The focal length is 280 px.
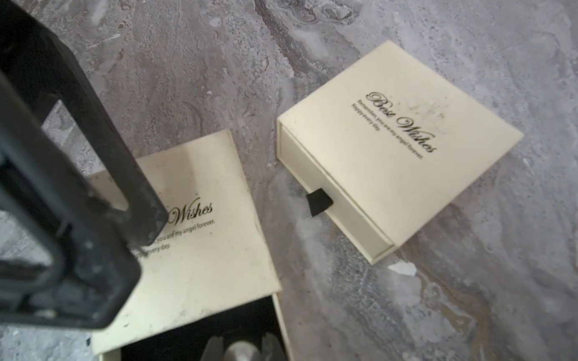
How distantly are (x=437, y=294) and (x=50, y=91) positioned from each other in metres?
0.184

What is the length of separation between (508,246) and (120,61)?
27.6 cm

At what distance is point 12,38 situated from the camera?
8.2 cm

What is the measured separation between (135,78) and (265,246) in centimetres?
17.0

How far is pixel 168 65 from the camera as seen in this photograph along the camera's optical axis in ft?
0.682

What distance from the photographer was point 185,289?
0.105m

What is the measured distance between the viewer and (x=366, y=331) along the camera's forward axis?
5.39 inches

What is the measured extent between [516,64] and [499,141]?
104mm

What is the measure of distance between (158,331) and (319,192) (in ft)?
0.300

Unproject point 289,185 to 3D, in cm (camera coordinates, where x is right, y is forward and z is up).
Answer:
(-0.1, 16.8, -0.3)

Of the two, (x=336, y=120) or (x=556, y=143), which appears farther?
(x=556, y=143)

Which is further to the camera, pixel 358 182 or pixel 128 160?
pixel 358 182

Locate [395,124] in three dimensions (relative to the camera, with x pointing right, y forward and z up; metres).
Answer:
(0.049, 0.145, 0.025)

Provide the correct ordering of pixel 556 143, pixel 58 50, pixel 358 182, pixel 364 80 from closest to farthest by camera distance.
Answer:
pixel 58 50
pixel 358 182
pixel 364 80
pixel 556 143

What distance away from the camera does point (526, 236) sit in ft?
0.530

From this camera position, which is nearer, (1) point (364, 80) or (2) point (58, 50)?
(2) point (58, 50)

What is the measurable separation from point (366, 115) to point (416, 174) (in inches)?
1.39

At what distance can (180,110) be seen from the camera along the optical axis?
0.190 m

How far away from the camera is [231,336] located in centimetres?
11.4

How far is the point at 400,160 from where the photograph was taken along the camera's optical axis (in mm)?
136

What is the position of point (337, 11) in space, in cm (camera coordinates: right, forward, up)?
(3.5, 23.4, 12.3)

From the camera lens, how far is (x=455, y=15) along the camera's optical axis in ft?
0.763

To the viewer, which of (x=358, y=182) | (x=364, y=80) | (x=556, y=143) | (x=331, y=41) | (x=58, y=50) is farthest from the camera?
(x=331, y=41)
